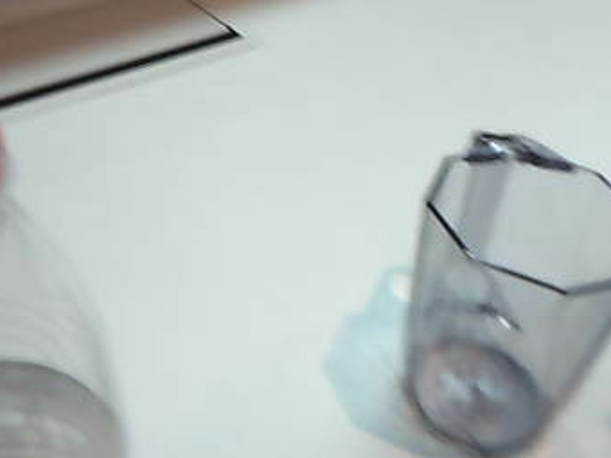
In this image, the depth of the surface at (540, 33) is roughly 0.66m.
The surface at (56, 196) is at a depth of 0.44m.
As far as I can tell, the surface at (297, 187) is 0.47m from the camera.
Along the camera's viewing axis, the surface at (313, 51) is 0.60m out.
The surface at (146, 279) is at a depth of 0.40m.
The nearer to the camera, of the surface at (419, 36) and the surface at (141, 349), is the surface at (141, 349).
